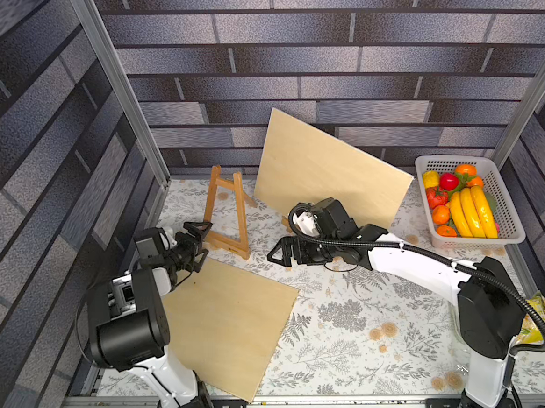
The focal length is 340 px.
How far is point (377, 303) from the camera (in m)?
0.935
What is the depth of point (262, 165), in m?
1.053
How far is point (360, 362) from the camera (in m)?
0.839
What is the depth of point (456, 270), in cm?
52.3
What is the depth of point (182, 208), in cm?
114.4
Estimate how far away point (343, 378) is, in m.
0.812
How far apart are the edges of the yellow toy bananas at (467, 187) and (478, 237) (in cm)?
15.5
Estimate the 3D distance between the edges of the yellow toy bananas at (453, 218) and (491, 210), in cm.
10.5
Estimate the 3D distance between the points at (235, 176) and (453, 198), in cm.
67.9
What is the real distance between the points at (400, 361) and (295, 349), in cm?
26.1
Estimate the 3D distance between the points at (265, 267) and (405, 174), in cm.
48.2
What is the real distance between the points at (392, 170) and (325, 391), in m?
0.546
